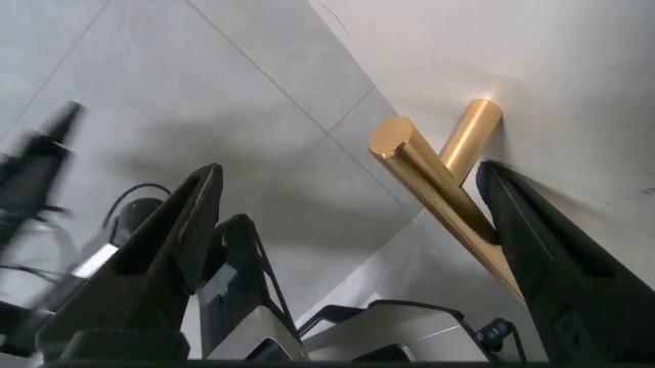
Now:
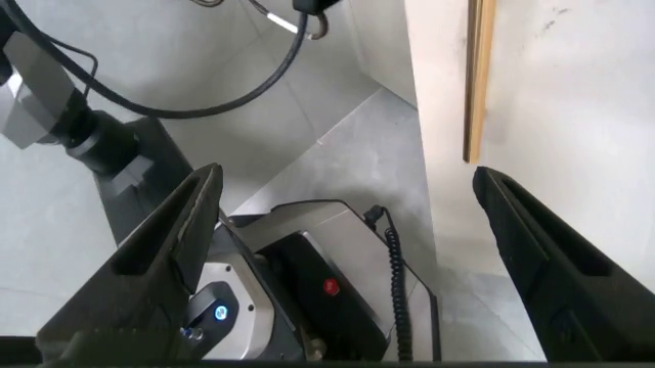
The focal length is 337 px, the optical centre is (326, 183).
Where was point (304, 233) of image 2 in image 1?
[403, 347]
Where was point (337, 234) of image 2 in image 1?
[442, 354]
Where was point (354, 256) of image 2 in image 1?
out of view
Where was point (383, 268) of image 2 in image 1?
out of view
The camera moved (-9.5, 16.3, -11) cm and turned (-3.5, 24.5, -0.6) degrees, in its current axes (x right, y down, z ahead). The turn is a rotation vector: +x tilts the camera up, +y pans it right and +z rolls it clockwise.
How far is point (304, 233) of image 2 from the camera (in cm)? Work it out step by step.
Match in image 1: (403, 347)
Lens distortion: small
Corrected for the turn = (403, 347) rotated by (3.5, -24.5, 0.6) degrees = (255, 322)
Shift in y = 322 - 233 = 89 px
Pixels from centre = 322 - 183 = 139 px
Depth = (focal length * move down - pixels from centre * move ahead) / shift = (337 * 16.3 - 139 * (-11)) / 89 = (5493.1 - (-1529)) / 89 = 7022.1 / 89 = 78.9 cm
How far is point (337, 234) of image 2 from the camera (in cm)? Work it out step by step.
Match in image 1: (442, 354)
Lens distortion: small
Corrected for the turn = (442, 354) rotated by (3.5, -24.5, 0.6) degrees = (291, 322)
Shift in y = 322 - 234 = 88 px
Pixels from centre = 322 - 183 = 139 px
Depth = (focal length * move down - pixels from centre * move ahead) / shift = (337 * 16.3 - 139 * (-11)) / 88 = (5493.1 - (-1529)) / 88 = 7022.1 / 88 = 79.8 cm
